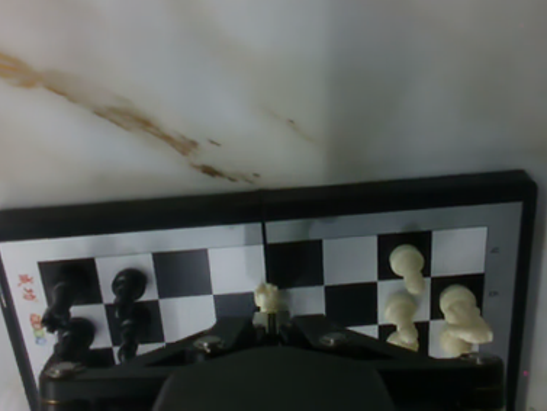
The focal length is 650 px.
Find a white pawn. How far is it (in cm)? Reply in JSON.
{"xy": [406, 260], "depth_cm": 25.6}
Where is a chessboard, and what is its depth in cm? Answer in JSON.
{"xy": [306, 238], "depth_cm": 25.7}
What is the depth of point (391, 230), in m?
0.257
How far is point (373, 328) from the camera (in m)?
0.275
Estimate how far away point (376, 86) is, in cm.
24.8
